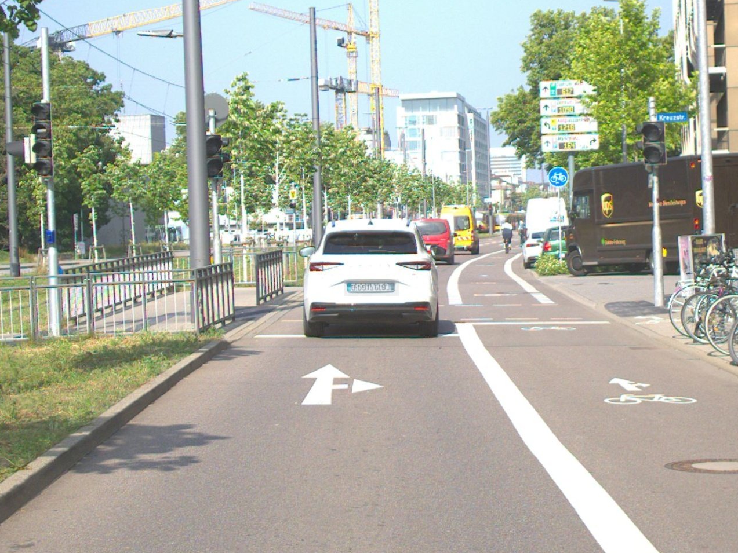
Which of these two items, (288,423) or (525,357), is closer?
(288,423)

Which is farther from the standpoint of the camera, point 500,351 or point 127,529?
point 500,351

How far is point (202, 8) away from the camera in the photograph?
31.0 m

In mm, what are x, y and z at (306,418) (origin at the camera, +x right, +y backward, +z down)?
(-493, -15684, 1114)

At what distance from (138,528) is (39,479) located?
4.04 feet

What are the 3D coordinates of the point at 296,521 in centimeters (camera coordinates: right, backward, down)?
(-37, -1029, 126)

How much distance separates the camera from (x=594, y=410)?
16281mm

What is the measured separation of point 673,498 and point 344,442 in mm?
3374

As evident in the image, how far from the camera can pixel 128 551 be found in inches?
367

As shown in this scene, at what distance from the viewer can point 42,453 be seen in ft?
40.3

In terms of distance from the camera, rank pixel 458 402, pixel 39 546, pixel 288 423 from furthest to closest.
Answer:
pixel 458 402 > pixel 288 423 > pixel 39 546

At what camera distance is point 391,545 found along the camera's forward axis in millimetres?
9564

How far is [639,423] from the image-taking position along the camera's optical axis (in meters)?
15.2

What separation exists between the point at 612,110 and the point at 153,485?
4813 centimetres

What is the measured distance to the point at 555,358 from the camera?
73.1 ft

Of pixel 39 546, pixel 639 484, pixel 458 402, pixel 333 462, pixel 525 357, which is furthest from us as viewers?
pixel 525 357

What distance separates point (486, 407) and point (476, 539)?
7041mm

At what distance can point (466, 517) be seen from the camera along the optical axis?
34.2 feet

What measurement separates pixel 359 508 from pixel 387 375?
8975 millimetres

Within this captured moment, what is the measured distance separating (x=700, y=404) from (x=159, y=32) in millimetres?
16261

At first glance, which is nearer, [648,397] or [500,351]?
[648,397]

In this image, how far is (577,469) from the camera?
1235 cm

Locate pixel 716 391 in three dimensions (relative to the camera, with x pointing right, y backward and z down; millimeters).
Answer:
(3139, -17924, 1031)
